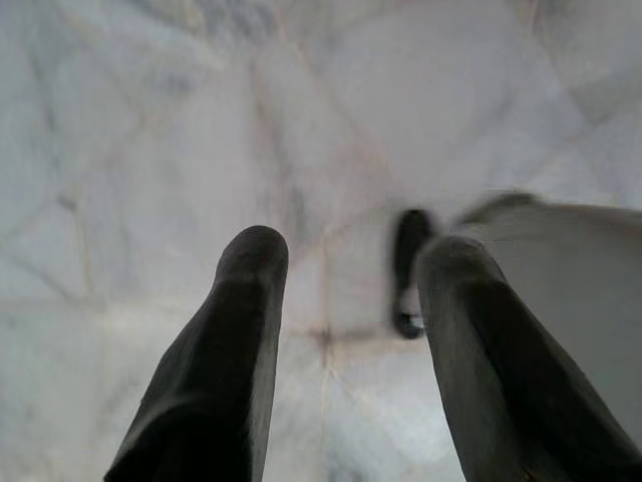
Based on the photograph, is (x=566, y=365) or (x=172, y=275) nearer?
(x=566, y=365)

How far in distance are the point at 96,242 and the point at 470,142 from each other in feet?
1.977

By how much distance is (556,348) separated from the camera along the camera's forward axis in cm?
6.4

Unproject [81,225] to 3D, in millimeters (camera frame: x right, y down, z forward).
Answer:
(-384, -26, 648)

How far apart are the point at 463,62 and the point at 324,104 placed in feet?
0.702

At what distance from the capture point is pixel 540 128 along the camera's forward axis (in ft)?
1.956

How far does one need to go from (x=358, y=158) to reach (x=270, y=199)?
14.7 centimetres

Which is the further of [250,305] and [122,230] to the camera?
[122,230]

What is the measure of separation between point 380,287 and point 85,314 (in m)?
0.481

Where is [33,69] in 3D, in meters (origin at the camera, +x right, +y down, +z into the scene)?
(-0.448, -0.268, 0.629)

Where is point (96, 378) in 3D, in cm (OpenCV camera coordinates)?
(-37.2, 22.5, 66.9)

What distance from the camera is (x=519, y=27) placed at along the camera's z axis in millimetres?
587

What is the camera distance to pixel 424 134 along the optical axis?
60.1 centimetres

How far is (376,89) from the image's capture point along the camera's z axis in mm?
600

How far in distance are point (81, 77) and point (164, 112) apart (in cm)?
14.1

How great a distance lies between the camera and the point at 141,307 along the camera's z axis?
0.651 meters

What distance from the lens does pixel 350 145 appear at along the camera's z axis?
1.997 ft

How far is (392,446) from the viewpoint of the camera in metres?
0.643

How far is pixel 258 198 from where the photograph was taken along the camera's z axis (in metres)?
0.623

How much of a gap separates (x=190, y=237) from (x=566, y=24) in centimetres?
64.5

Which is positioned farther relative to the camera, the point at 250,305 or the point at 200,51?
the point at 200,51
